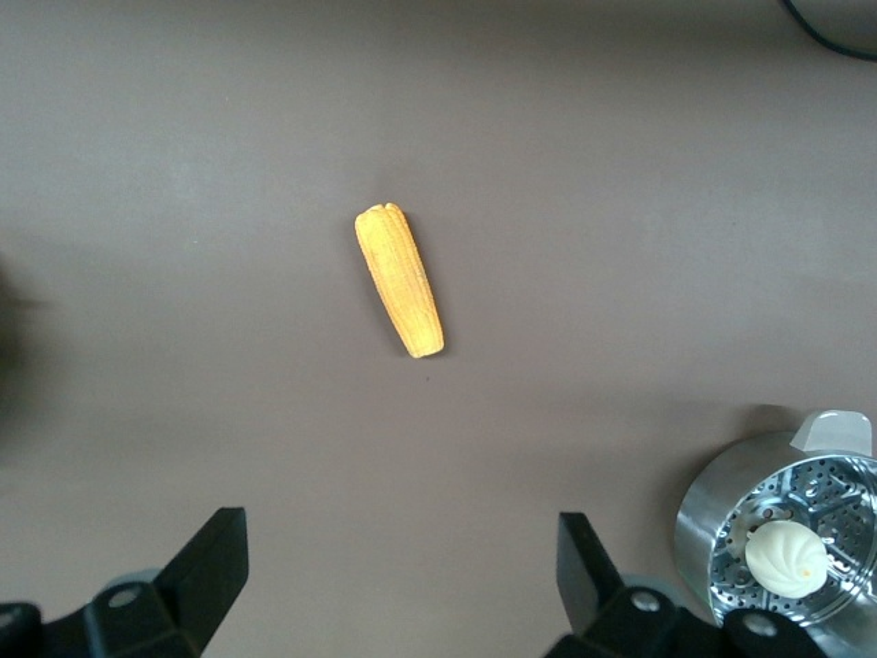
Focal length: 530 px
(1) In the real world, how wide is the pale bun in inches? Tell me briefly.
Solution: The width across the pale bun works out to 3.1in.
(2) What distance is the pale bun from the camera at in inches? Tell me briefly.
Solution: From where the picture was taken, the pale bun is about 21.5in away.
